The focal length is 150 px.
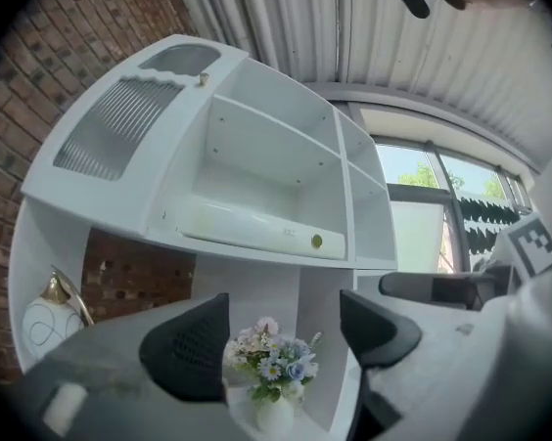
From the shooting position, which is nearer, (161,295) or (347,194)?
(347,194)

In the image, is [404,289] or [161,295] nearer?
[404,289]

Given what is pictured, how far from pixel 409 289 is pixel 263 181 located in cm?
51.2

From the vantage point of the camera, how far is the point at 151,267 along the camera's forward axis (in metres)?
0.530

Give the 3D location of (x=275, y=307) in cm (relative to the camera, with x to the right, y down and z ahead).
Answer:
(-0.4, 44.6, 69.6)

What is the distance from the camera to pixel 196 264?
81.9cm

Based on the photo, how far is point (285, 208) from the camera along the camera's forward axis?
556 mm

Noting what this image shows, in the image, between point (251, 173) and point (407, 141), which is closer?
point (251, 173)

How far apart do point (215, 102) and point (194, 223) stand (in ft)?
0.903

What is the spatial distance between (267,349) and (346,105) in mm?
1670

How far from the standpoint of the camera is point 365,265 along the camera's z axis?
335 mm

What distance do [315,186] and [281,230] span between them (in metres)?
0.309

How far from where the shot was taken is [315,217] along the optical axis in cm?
45.7

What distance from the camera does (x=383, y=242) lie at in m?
0.486

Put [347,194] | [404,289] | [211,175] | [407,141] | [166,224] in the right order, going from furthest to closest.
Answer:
[407,141] > [211,175] > [347,194] > [166,224] > [404,289]

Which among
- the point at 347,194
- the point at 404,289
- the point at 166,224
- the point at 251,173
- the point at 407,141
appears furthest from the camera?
the point at 407,141

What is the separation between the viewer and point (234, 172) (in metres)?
0.490

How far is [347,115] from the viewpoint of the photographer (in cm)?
100.0

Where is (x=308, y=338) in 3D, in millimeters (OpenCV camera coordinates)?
(94, 352, 366)

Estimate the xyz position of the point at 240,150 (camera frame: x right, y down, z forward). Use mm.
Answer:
(-107, -210, 408)

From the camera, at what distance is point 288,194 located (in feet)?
1.877

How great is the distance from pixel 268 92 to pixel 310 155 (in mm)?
346

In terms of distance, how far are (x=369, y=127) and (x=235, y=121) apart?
4.885ft
